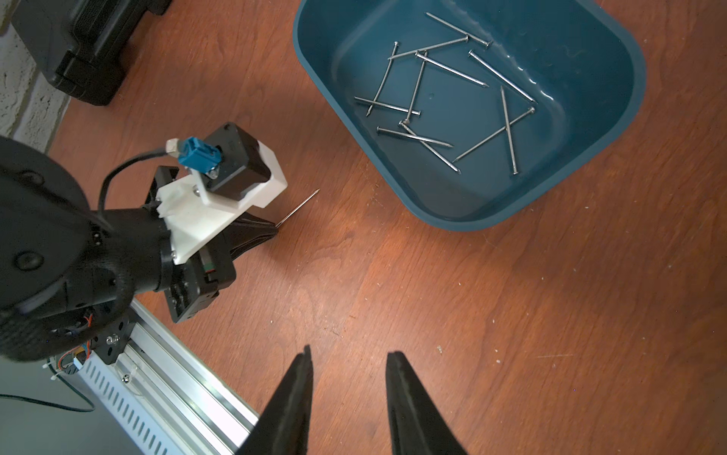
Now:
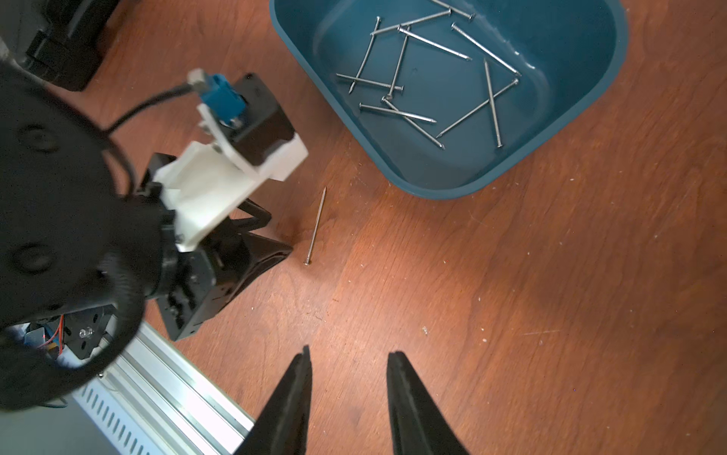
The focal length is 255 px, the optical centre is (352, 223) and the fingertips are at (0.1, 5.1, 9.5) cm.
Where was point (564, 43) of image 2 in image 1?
[582, 76]
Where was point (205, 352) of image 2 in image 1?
[226, 362]
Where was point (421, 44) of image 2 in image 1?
[438, 69]
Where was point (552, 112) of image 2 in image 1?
[568, 143]
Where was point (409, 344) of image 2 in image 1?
[424, 362]
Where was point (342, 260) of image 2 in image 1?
[359, 278]
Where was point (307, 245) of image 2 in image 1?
[324, 263]
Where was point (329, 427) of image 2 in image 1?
[345, 439]
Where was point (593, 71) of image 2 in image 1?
[610, 105]
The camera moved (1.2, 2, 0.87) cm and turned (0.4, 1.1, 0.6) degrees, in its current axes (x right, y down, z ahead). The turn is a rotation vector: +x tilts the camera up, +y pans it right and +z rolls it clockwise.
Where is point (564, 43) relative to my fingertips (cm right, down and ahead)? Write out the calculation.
Same point in image 1: (582, 76)
Lens distortion: small
With the camera's turn undone = (582, 76) rotated by (-0.4, -1.1, -0.6) degrees = (571, 78)
Shift in y = 78 - 43 = 35 px
Pixels from centre = 78 - 223 = -145 px
Depth = (focal length × move down - pixels from centre × move ahead) / shift = (255 × 2 - (-145) × 0.87) / 35 = (510 - (-126.15)) / 35 = 636.15 / 35 = 18.2 cm
Right of the camera ≈ 15.3 cm
Down from the camera ≈ -12.1 cm
Offset = (right, down, depth) - fingertips = (15.3, -12.1, 18.2) - (0.1, 5.1, 9.5) = (15.2, -17.2, 8.7) cm
Would the fingertips close on that exact spot? no
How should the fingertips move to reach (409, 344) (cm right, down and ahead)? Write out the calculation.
Same point in image 1: (424, 362)
Lens distortion: small, but non-square pixels can throw off triangulation
Depth ≈ 22.2 cm
Right of the camera ≈ 5.0 cm
Down from the camera ≈ 9.8 cm
Offset = (right, down, depth) - fingertips = (5.0, 9.8, 22.2) - (0.1, 5.1, 9.5) = (4.9, 4.7, 12.7) cm
Would the fingertips close on that exact spot? no
